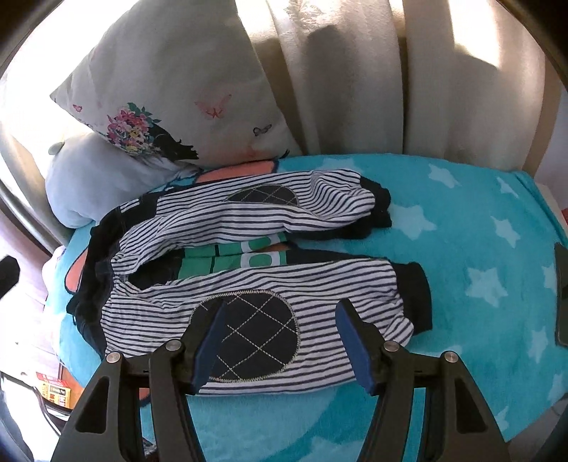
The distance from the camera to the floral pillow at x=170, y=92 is 17.7 cm.
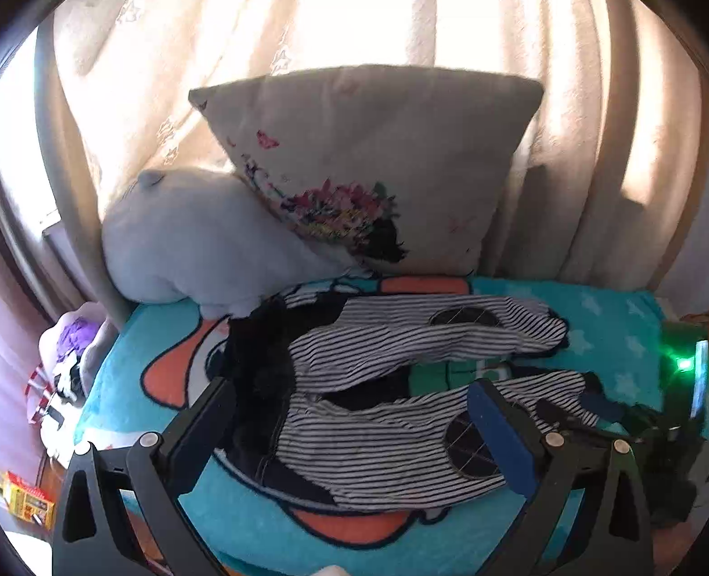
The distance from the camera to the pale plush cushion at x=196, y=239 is 30.7 cm.
